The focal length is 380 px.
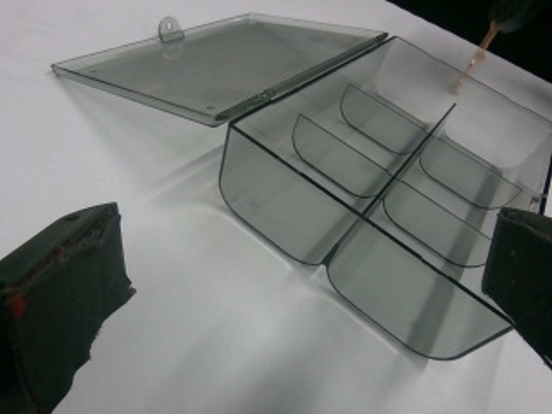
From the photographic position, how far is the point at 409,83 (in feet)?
0.896

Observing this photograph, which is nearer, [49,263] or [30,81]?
[49,263]

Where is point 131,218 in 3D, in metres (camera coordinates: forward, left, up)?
(0.159, 0.062, -0.005)

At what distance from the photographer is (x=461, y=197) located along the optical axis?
0.230 m

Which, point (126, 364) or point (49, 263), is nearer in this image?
point (49, 263)

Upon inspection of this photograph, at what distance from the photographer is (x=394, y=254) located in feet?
0.426

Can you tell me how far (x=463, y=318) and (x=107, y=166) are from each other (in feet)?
0.527

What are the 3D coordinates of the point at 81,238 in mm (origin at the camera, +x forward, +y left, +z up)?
(70, 37, -6)

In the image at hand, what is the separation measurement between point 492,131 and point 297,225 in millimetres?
187

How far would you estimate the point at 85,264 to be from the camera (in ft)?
0.229

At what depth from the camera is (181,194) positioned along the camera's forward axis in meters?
0.176

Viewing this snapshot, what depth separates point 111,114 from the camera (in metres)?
0.199

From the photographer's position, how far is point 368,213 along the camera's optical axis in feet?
0.574

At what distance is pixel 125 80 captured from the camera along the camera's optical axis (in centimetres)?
21.2

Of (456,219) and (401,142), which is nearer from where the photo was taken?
(456,219)

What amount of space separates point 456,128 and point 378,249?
18.4 centimetres

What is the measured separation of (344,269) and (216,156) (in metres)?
0.093
